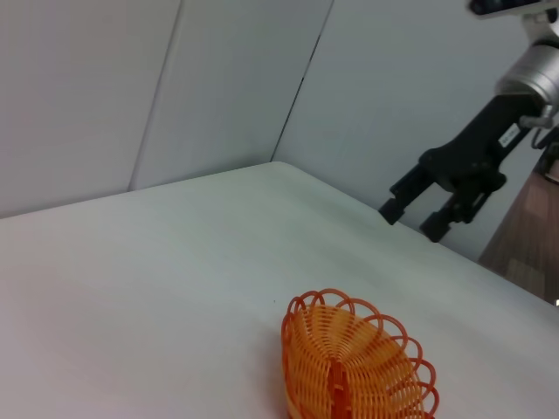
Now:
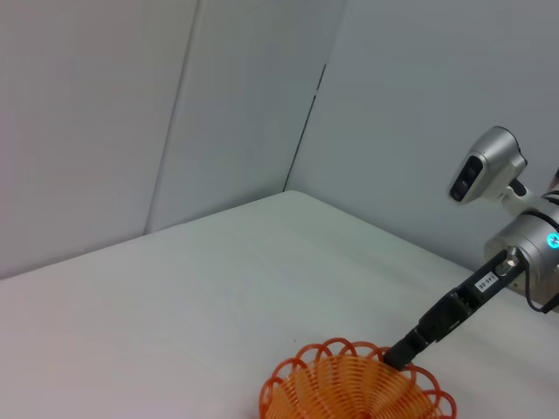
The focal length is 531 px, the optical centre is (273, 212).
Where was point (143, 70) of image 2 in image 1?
[135, 21]
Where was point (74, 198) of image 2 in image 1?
[60, 146]
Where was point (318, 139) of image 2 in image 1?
[307, 112]
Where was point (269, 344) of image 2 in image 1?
[248, 300]
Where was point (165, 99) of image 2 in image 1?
[156, 53]
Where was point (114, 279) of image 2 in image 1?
[97, 230]
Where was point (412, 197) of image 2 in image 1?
[397, 174]
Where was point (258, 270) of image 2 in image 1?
[241, 232]
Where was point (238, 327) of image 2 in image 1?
[218, 283]
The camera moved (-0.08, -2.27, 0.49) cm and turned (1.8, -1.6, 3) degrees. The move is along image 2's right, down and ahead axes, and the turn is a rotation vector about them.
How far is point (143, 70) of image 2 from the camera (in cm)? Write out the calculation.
Same point in image 1: (135, 21)
Lens distortion: small
Without the rotation = (135, 21) rotated by (-1.8, 1.6, -3) degrees = (143, 48)
Disparity in y = 48 - 70 = -22 px
Pixels from centre = 48 - 212 = -164 px
Depth = (focal length * move down - pixels from centre * move ahead) / disparity = (531 * (-2.27) - (-164) * 0.49) / (-22) = (-1205.37 - (-80.36)) / (-22) = -1125.01 / (-22) = 51.1 cm
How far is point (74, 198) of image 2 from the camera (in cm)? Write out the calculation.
Same point in image 1: (60, 146)
Lens distortion: small
Without the rotation = (60, 146) rotated by (-1.8, 1.6, -3) degrees = (75, 174)
Disparity in y = 174 - 198 = -24 px
Pixels from centre = 174 - 212 = -38 px
Depth = (focal length * move down - pixels from centre * move ahead) / disparity = (531 * (-2.27) - (-38) * 0.49) / (-24) = (-1205.37 - (-18.62)) / (-24) = -1186.75 / (-24) = 49.4 cm
